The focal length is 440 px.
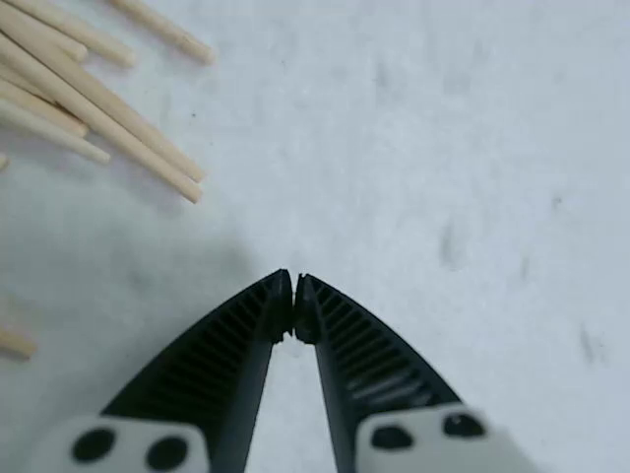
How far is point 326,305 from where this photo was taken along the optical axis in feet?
0.392

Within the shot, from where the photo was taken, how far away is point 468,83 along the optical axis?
203 mm

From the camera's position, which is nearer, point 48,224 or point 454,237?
point 48,224

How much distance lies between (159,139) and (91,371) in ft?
0.260

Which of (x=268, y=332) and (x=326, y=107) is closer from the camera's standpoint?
(x=268, y=332)

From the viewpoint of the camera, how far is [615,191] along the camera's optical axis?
0.750 ft

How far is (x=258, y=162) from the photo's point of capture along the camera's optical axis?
0.169 m

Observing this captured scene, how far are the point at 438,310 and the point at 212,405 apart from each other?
123 mm

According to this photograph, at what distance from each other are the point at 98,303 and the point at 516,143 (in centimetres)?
18.9

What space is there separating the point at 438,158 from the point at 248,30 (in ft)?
0.311

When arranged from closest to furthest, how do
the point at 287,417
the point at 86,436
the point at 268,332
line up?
the point at 86,436
the point at 268,332
the point at 287,417

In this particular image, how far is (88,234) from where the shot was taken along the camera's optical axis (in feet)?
0.484

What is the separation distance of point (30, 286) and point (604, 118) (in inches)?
10.51

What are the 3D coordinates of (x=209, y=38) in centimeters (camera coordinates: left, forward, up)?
(4.2, 16.4, 7.3)

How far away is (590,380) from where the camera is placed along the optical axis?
0.715ft

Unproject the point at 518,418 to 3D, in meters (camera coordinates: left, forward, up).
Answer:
(-0.086, 0.199, -0.081)

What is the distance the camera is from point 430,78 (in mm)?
196

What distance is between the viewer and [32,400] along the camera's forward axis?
0.138 meters

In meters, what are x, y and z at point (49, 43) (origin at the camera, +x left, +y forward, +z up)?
(0.085, 0.137, 0.060)

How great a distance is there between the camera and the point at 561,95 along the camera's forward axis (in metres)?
0.221

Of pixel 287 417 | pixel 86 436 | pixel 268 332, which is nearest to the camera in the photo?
pixel 86 436
